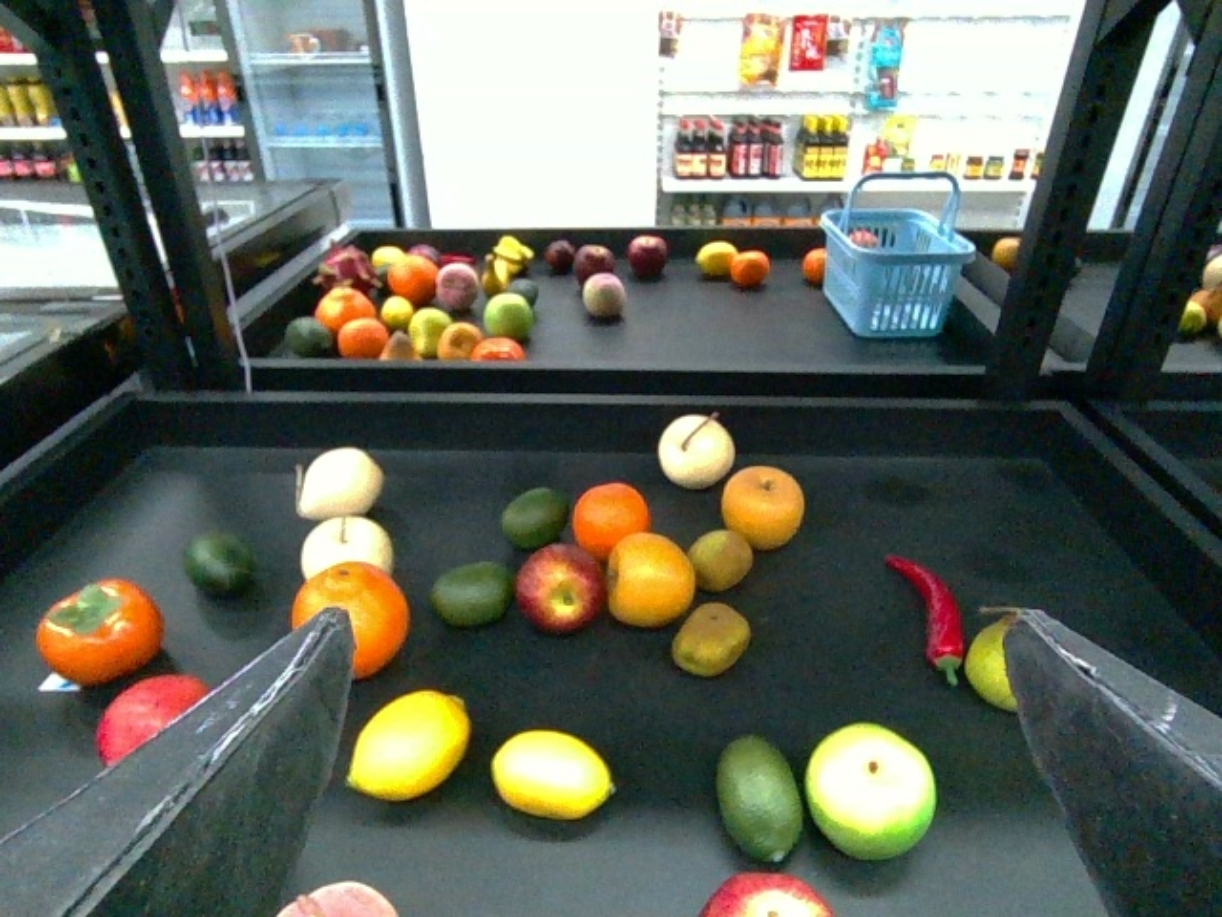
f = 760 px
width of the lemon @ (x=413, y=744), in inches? 2.9 in or so.
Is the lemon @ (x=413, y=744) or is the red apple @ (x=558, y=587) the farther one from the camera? The red apple, I'd say.
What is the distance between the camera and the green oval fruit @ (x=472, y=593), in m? That's 0.690 m.
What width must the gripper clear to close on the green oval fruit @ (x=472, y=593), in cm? I'd estimate 7.5 cm.
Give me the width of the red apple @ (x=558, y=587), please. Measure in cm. 7.9 cm, roughly.
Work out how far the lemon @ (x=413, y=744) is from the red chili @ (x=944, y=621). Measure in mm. Estimated: 458 mm.
